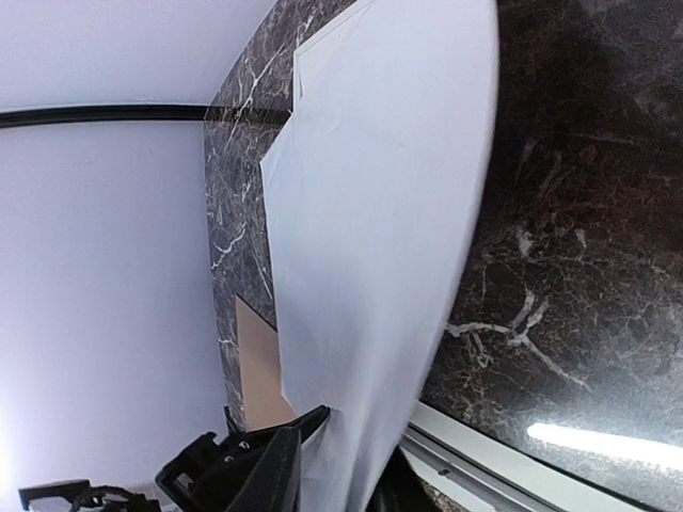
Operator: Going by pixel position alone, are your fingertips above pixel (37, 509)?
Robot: yes
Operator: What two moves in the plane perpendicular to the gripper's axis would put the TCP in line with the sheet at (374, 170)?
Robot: right: 0.026 meters, up: 0.038 meters
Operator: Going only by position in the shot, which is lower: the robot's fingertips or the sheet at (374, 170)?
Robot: the robot's fingertips
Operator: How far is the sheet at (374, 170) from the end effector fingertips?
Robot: roughly 0.179 meters
